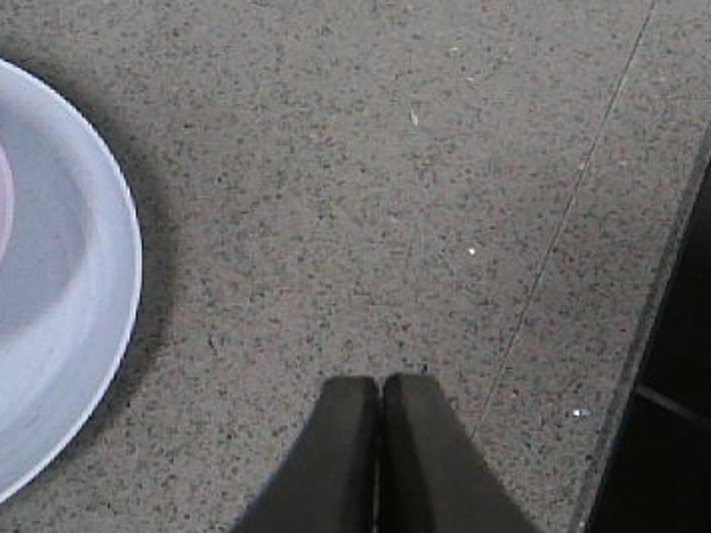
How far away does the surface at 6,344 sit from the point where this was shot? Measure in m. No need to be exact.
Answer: 0.41 metres.
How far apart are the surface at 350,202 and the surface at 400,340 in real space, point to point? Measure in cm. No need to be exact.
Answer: 7 centimetres.
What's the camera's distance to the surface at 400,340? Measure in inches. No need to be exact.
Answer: 18 inches.
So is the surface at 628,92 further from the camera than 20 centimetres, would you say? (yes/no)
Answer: Yes.
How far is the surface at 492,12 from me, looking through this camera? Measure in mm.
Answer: 536 millimetres.
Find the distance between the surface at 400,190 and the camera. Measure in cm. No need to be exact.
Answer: 48 centimetres.
